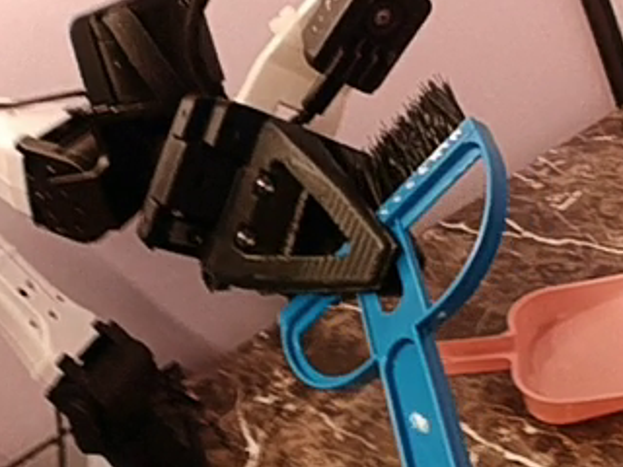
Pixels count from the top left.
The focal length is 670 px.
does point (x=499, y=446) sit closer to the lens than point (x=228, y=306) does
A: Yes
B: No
A

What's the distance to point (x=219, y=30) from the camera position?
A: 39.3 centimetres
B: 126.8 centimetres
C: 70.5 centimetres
C

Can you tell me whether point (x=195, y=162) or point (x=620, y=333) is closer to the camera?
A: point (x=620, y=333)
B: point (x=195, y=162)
B

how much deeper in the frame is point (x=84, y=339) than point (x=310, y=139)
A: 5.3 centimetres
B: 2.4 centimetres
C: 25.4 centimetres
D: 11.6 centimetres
C

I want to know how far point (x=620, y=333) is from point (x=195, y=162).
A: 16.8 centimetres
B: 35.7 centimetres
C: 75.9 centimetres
B

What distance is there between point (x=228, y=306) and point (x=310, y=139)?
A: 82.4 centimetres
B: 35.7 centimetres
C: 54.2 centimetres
C

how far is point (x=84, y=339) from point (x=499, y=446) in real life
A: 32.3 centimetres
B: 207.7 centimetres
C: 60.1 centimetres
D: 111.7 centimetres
A

